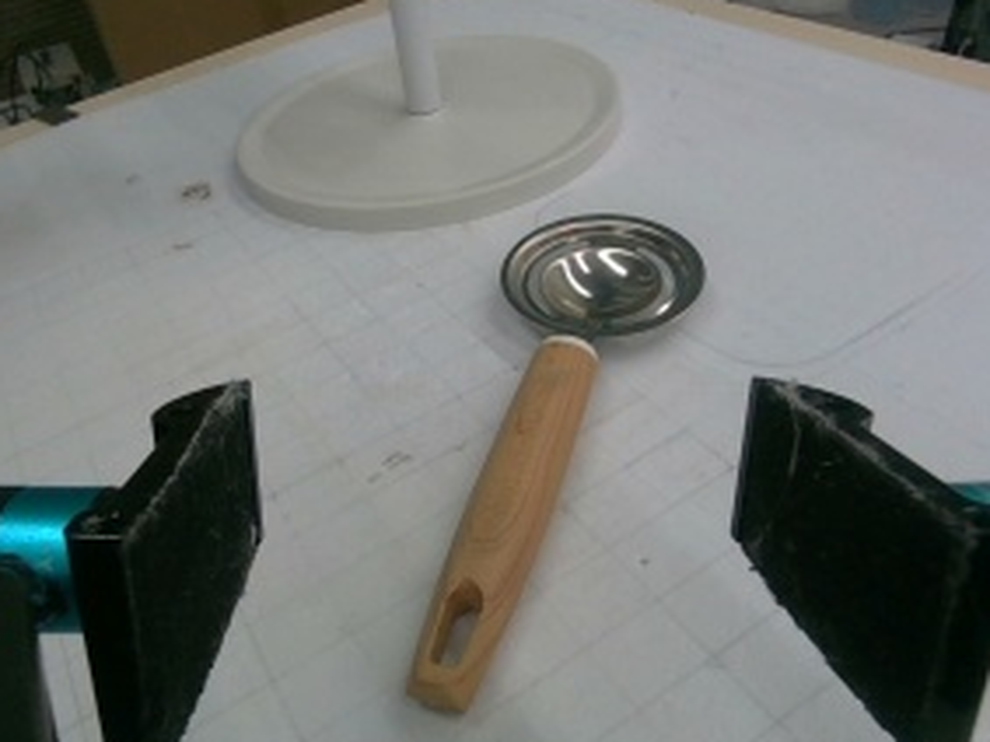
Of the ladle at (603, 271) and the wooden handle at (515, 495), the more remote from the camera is the ladle.
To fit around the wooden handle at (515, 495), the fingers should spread 0.021 metres.
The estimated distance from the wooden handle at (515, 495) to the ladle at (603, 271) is 0.113 metres.
